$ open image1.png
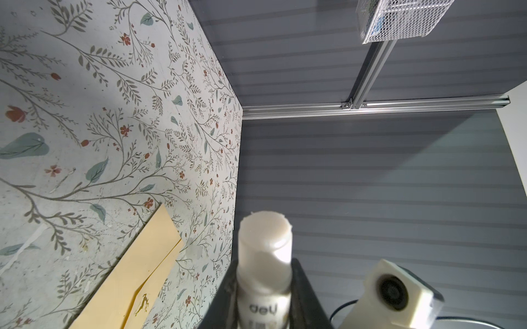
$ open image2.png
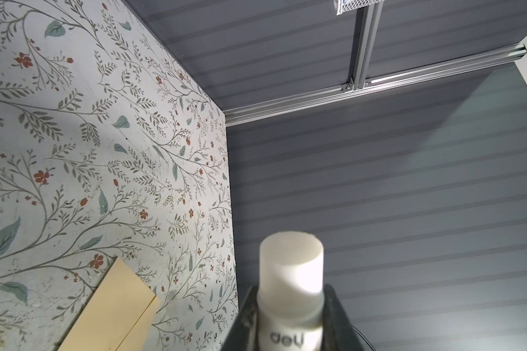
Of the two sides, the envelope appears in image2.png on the left.
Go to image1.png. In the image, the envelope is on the left.
